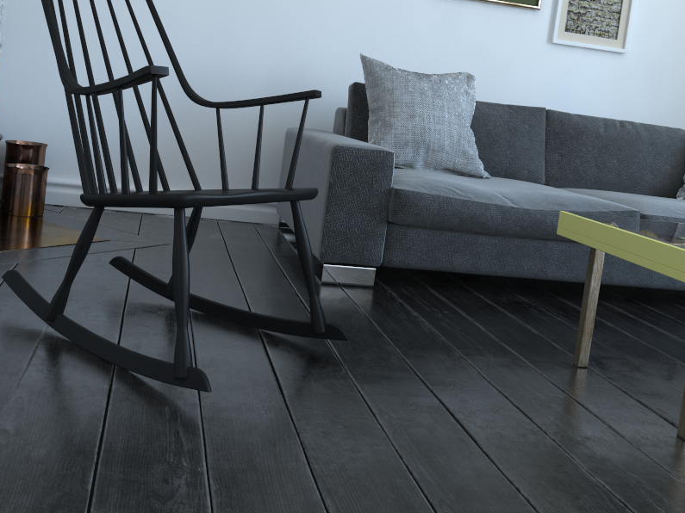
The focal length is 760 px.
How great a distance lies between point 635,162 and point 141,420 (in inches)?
113

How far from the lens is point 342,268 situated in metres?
2.62

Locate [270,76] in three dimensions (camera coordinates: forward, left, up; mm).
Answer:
(3534, 340, 857)

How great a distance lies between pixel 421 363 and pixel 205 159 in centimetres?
196

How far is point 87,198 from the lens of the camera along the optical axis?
168cm

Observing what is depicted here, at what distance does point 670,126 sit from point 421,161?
5.90 ft

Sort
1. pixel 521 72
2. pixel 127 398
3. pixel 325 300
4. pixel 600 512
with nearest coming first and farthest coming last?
pixel 600 512 < pixel 127 398 < pixel 325 300 < pixel 521 72

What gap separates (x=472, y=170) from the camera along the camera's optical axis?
309 cm

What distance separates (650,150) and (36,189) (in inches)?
109

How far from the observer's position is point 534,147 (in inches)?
137

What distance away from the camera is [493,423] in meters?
1.62

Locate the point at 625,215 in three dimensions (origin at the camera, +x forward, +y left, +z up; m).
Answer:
(2.78, -1.02, 0.15)

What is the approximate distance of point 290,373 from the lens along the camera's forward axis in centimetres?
174

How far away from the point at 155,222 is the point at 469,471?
227 centimetres

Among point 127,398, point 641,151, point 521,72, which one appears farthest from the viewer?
point 521,72

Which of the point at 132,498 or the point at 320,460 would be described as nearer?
the point at 132,498

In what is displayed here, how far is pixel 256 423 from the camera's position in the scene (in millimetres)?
1467

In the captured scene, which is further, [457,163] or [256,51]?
[256,51]

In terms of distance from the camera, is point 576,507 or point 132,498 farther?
point 576,507

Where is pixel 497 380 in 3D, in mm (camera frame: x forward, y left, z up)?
(1885, -372, -295)

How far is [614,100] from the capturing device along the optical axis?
3.97 metres

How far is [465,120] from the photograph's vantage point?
3137 mm

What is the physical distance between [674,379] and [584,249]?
788 millimetres
